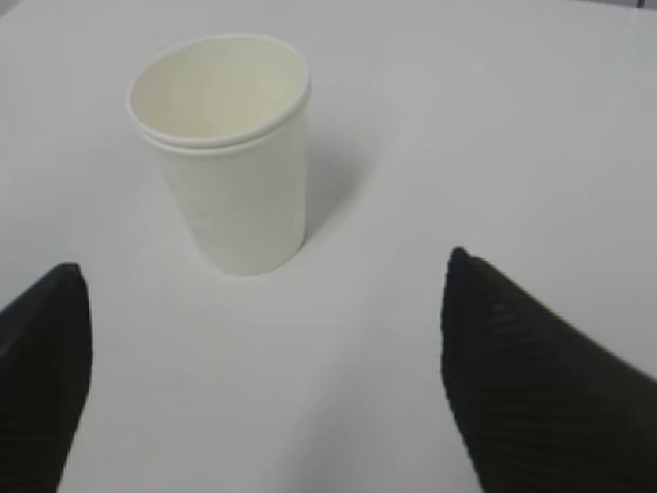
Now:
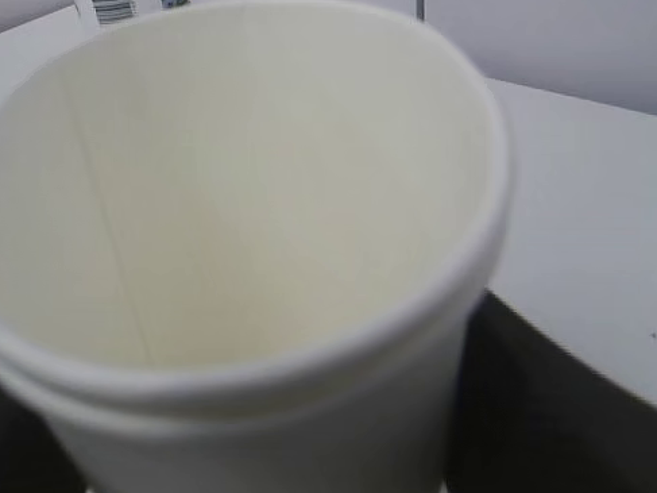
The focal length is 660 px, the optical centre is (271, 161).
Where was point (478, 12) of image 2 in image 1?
out of view
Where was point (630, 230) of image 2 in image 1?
[279, 45]
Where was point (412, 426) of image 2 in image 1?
on the gripper
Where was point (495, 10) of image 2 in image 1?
out of view
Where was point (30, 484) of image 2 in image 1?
on the gripper
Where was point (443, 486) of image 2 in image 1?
on the gripper
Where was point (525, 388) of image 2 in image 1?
on the gripper
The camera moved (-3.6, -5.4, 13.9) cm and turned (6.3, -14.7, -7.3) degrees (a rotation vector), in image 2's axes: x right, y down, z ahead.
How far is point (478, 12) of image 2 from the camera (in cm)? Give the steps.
Match in image 1: out of view, so can't triangulate
Estimated depth ~ 45.2 cm
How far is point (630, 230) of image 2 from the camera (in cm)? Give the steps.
Match in image 1: (279, 45)
Lens distortion: small
Corrected for the turn = (279, 45) rotated by (-6.3, 14.7, 7.3) degrees = (462, 129)
Shift in x = 462 - 630 = -168 px
Pixels from centre = 462 - 271 = 191 px
Depth = (focal length * move right - pixels from centre * move ahead) / shift = (660 * (-3.6) - 191 * 13.9) / (-168) = (-2376 - 2654.9) / (-168) = -5030.9 / (-168) = 29.9 cm
